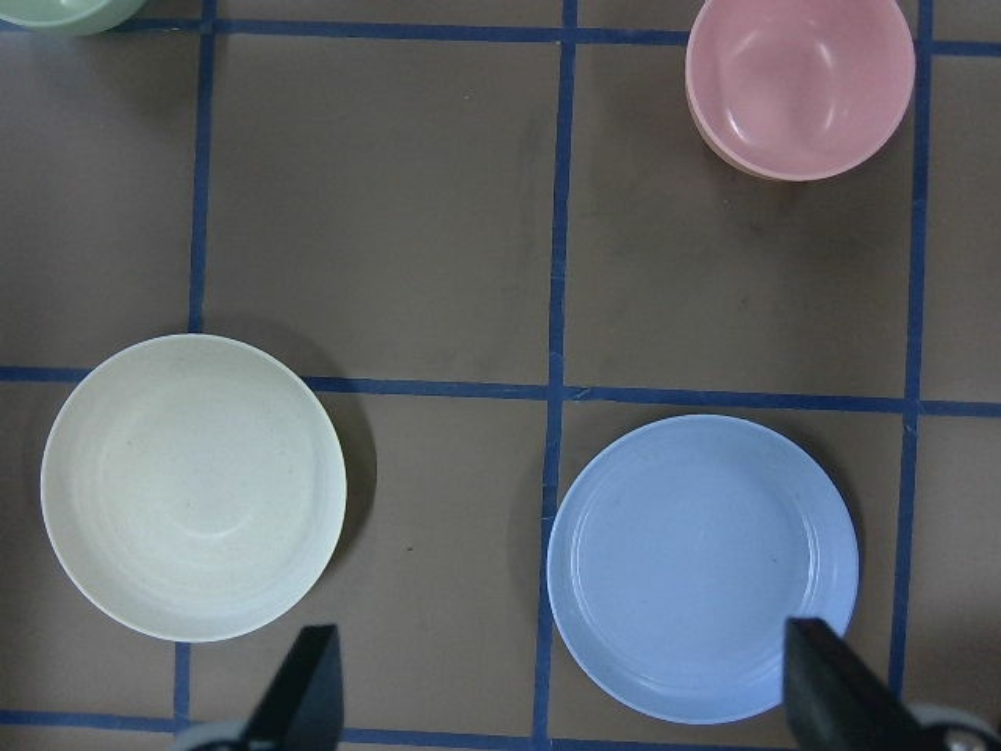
<question>Width across the cream-white plate near (191,487), please. Answer in m.</question>
<answer>0.200</answer>
<question>how far the cream-white plate near (191,487) from the pale blue plate near (704,567)
Answer in m.</question>
<answer>0.351</answer>
<question>I'd like the distance from the camera to the pale blue plate near (704,567). Answer in m.</question>
<answer>0.489</answer>
<question>Tell me how far into the scene the cream-white plate near (191,487) sits, measured from the camera. Answer in m.</question>
<answer>0.494</answer>
